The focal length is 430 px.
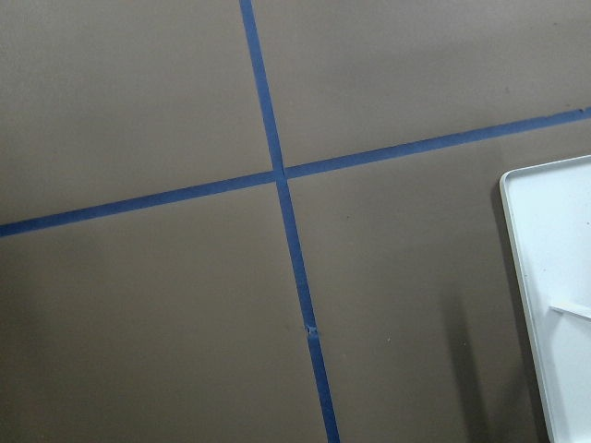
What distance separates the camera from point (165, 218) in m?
0.359

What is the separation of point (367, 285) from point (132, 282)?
19.6 centimetres

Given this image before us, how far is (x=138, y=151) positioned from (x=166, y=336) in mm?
156

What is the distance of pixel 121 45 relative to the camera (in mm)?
360

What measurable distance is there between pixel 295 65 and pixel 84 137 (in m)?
0.187

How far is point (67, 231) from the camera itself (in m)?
0.356

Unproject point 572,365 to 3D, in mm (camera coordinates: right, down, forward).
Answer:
(234, 120, 362)

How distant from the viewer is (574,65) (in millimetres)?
368

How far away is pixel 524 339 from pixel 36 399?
41.1 centimetres

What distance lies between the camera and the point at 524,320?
364mm

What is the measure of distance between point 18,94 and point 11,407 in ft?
0.854

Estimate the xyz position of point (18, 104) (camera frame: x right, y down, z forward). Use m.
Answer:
(-0.231, -0.100, 0.357)

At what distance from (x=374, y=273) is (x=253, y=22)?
0.235 m

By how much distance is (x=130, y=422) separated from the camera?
355 millimetres

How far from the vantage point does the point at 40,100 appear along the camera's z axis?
35.8cm

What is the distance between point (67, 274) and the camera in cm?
35.6

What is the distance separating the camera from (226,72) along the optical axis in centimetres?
36.2

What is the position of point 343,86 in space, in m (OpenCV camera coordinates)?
(0.041, -0.117, 0.364)
